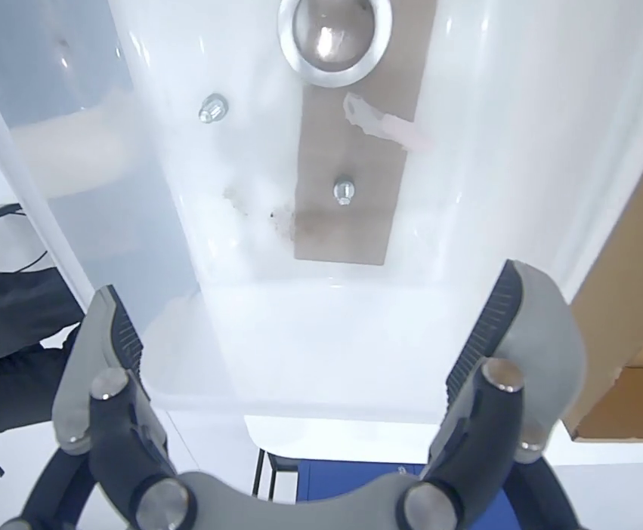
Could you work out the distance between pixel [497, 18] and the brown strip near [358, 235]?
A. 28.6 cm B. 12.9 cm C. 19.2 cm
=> B
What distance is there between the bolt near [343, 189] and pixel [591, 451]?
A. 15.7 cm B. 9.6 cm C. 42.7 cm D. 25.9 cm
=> C
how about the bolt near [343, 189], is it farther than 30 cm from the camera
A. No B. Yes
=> A
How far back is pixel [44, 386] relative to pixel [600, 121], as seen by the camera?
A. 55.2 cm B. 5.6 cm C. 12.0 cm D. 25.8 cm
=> A
